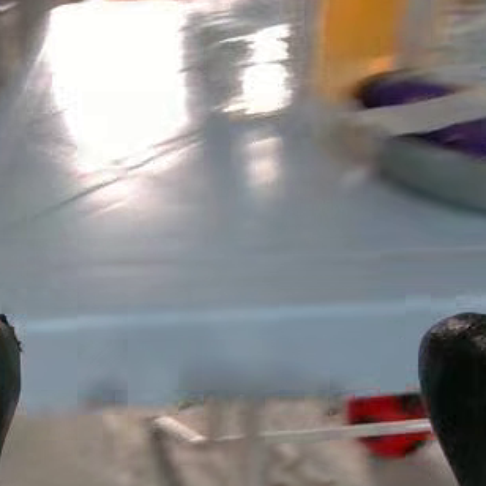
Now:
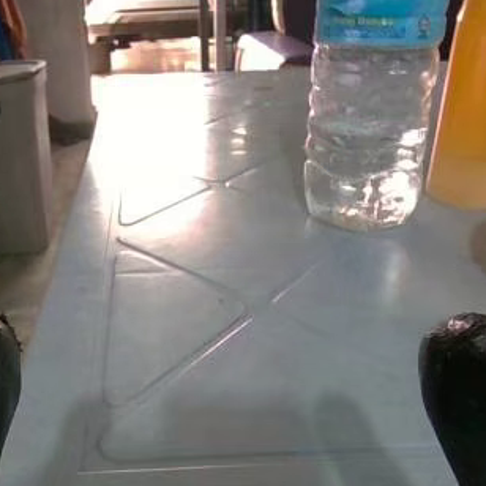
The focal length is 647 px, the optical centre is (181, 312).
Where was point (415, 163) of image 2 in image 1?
[290, 55]
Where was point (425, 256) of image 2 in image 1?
[290, 138]
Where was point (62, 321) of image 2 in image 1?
out of view
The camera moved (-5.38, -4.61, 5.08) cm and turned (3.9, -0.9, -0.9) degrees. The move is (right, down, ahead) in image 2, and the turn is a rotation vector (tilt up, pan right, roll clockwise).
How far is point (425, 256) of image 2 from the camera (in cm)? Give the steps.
Same point in image 1: (290, 138)
Lens distortion: small
Corrected for the turn = (290, 138) rotated by (-3.9, 0.9, 0.9) degrees = (301, 186)
Parallax in x = 301 - 425 = -124 px
Pixels from centre = 301 - 181 = 120 px
Depth = (focal length * move right - pixels from centre * move ahead) / parallax = (647 * (-5.38) - 120 * 5.08) / (-124) = (-3480.86 - 609.6) / (-124) = -4090.46 / (-124) = 33.0 cm
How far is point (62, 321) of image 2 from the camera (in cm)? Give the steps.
Same point in image 1: out of view, so can't triangulate
Estimated depth: about 27.6 cm
